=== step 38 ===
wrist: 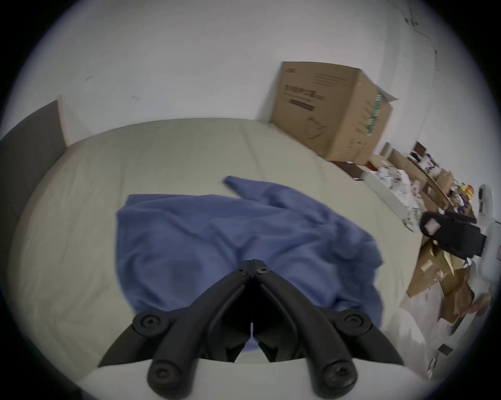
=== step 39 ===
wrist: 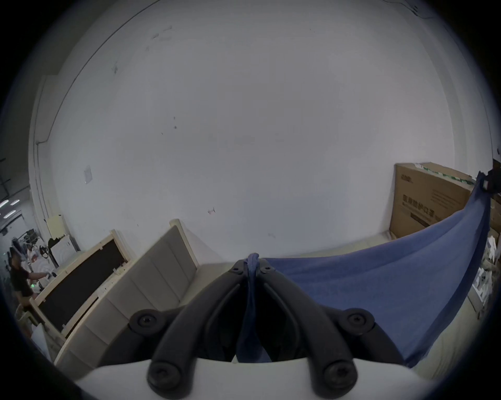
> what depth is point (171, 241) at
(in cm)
78.6 cm
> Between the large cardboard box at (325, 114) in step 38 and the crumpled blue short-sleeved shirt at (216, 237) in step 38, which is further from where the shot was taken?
The large cardboard box
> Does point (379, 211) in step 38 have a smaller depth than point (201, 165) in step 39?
Yes
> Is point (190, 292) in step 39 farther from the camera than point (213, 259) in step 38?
Yes
